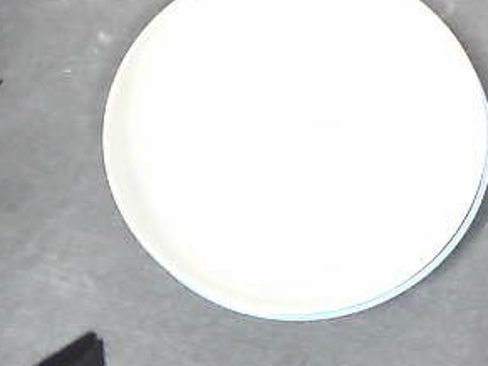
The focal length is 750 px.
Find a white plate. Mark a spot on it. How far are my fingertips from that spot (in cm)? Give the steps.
Where the fingertips would meet: pixel (304, 355), depth ≈ 12.3 cm
White plate: pixel (297, 135), depth ≈ 42.7 cm
Ahead = object depth - fingertip depth = 42.7 - 12.3 = 30.4 cm
Right of the fingertips ≈ -0.1 cm
Down from the fingertips ≈ -5.2 cm
Distance = √(ahead² + right² + down²) = √(30.4² + (-0.1)² + (-5.2)²) = 30.8 cm
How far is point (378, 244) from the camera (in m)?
0.392
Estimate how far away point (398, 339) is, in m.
0.379
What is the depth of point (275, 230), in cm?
40.5
